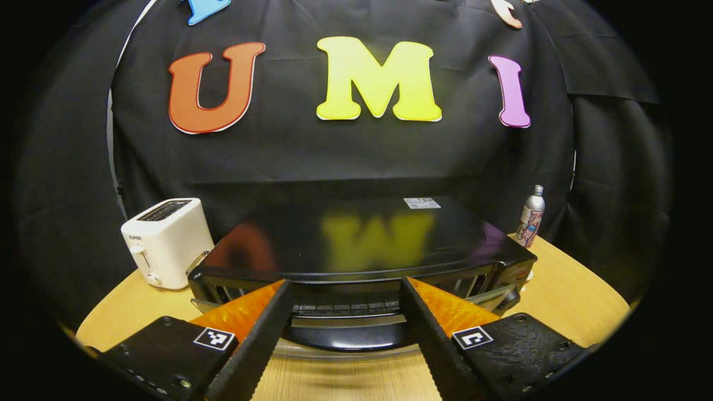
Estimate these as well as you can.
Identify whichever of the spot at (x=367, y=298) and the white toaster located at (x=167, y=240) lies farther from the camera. the white toaster located at (x=167, y=240)
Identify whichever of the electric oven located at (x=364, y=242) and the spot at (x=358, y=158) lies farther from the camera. the spot at (x=358, y=158)
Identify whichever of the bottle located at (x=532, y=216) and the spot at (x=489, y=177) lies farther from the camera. the spot at (x=489, y=177)
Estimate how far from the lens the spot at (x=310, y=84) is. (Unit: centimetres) around 46.4 centimetres
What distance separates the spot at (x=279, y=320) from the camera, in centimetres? around 10.6 centimetres
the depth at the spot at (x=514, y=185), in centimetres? around 58.8 centimetres
